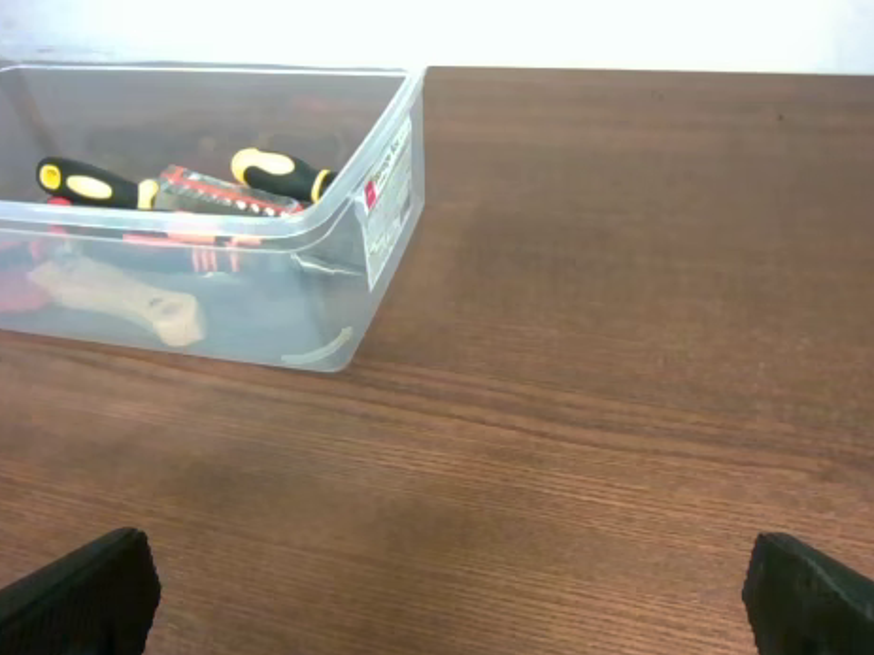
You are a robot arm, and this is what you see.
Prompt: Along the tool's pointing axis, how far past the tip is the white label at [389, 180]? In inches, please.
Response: 9.6 in.

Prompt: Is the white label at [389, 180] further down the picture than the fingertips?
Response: No.

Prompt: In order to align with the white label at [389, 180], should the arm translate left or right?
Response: Left.

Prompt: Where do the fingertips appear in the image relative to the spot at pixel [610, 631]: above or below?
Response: Above.

